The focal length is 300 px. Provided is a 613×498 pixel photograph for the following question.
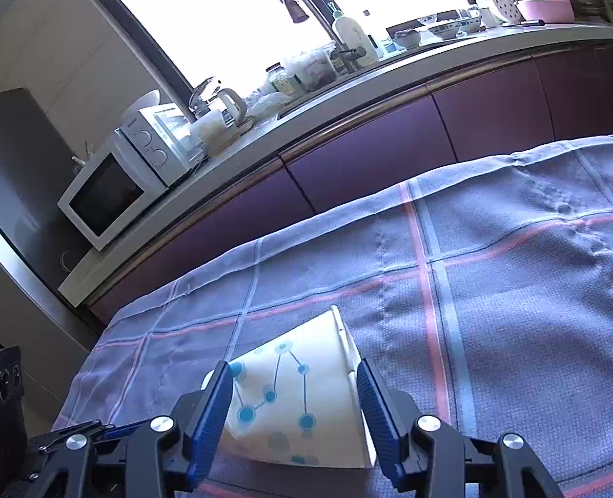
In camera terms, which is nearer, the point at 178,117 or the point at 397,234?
the point at 397,234

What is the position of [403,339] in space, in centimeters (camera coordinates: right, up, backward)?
(5.4, -4.9, -15.4)

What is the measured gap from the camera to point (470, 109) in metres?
0.521

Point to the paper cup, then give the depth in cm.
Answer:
(300, 405), 10.5 cm

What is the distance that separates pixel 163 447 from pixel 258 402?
0.055m

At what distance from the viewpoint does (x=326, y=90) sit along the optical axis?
86.2cm

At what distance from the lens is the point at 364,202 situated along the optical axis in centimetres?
27.2

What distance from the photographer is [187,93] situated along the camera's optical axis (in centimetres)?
103.0

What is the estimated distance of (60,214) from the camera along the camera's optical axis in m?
0.807

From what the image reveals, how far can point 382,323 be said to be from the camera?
17.1 cm

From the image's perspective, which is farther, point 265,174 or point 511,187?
point 265,174

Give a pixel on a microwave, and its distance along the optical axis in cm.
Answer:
(110, 195), 77.1 cm

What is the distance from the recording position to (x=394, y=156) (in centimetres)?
57.4

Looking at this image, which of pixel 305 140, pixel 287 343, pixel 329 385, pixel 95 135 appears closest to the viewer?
pixel 329 385

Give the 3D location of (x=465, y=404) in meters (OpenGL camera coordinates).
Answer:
(0.074, -0.067, -0.108)

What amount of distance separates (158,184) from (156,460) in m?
0.840

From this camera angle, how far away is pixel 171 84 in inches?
39.44

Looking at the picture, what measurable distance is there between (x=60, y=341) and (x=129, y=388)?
684 millimetres
